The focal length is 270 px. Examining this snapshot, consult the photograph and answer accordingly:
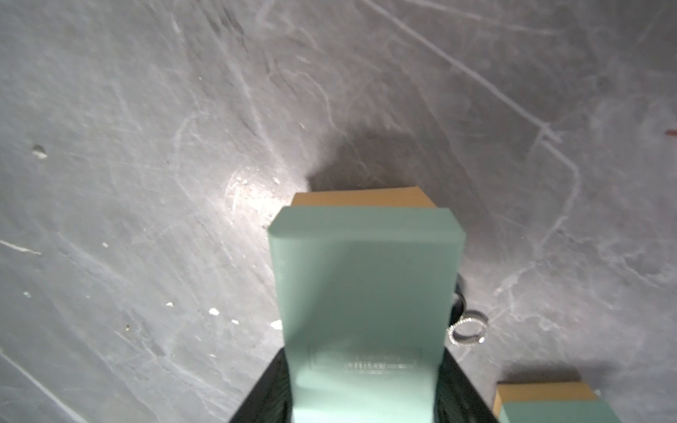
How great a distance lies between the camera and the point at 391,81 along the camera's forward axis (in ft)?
0.296

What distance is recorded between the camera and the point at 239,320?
5.47 inches

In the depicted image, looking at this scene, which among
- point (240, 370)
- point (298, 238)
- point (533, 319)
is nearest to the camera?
point (298, 238)

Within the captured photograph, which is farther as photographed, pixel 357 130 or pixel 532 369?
pixel 532 369

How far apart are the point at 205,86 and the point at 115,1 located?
0.109ft

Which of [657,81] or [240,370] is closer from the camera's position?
[657,81]

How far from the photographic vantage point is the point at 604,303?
117 mm

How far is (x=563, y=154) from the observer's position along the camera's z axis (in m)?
0.094

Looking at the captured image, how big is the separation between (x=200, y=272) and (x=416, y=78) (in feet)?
0.396

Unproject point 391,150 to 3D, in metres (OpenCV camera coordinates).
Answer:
(0.020, -0.021, 0.099)

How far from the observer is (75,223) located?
0.124 meters

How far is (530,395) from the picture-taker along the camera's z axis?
134 mm

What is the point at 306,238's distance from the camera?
7.0 centimetres

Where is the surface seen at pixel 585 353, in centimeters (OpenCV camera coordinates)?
(12.8, 6.9, 13.0)

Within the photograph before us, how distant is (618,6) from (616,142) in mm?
41

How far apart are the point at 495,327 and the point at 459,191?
7.2 cm

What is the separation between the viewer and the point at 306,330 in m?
0.079
